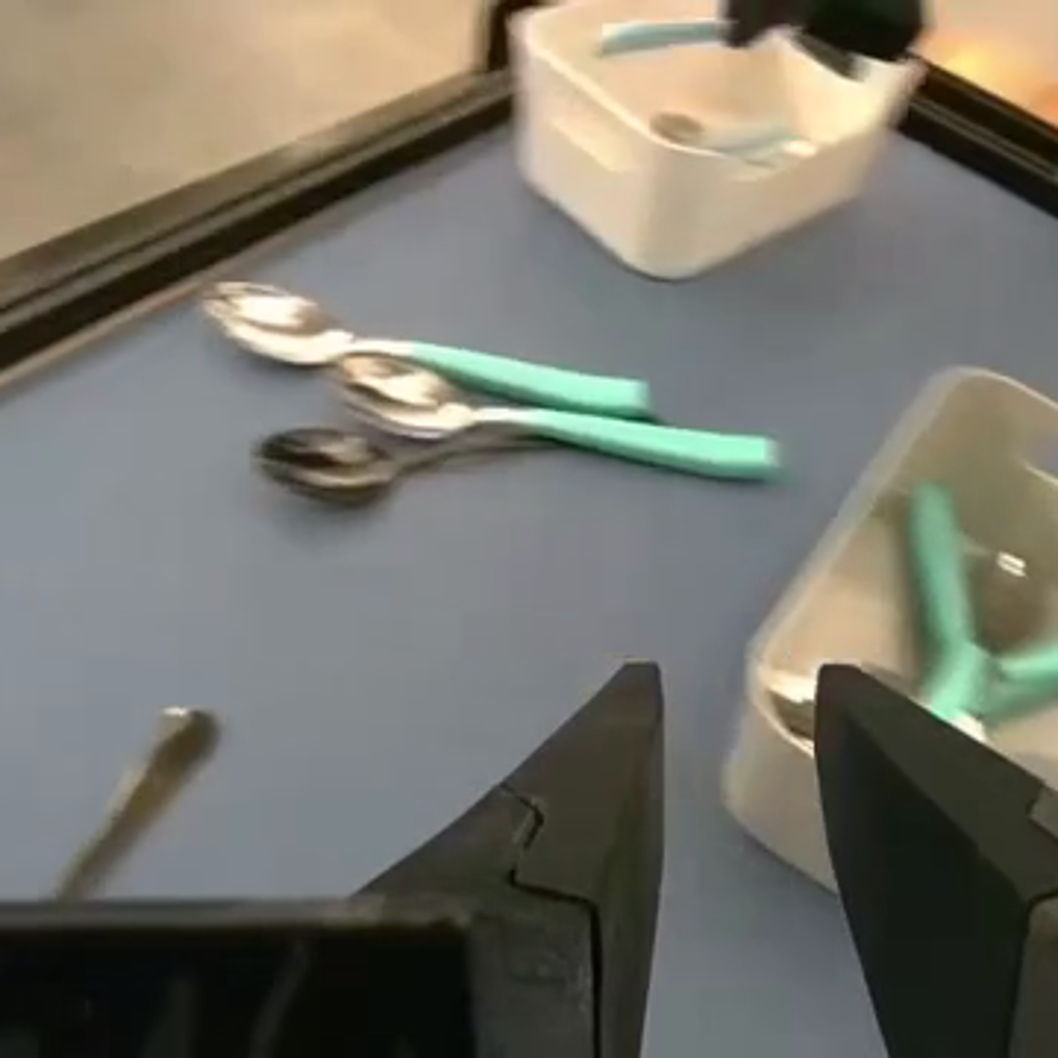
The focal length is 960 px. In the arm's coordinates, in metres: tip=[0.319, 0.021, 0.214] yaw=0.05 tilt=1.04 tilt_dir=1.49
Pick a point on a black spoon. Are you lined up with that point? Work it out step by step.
Black spoon: pixel (318, 459)
Where the gripper would land if lowered vertically: below the image
Error right in the image ≈ -0.102 m
Error up in the image ≈ 0.202 m
Image right, in the arm's axes = (cos(yaw), sin(yaw)) = (cos(0.05), sin(0.05)) = (0.999, 0.050)
Image up, in the arm's axes = (-sin(yaw), cos(yaw)) = (-0.050, 0.999)
Move = error right · image right + error up · image up = -0.102 · (0.999, 0.050) + 0.202 · (-0.050, 0.999) = (-0.112, 0.197) m
Goal = tip + move = (0.319, 0.021) + (-0.112, 0.197) = (0.207, 0.218) m
Distance to move = √((-0.112)² + 0.197²) = 0.227 m
Lined up (within 0.02 m)? 0.227 ≥ 0.02, so no
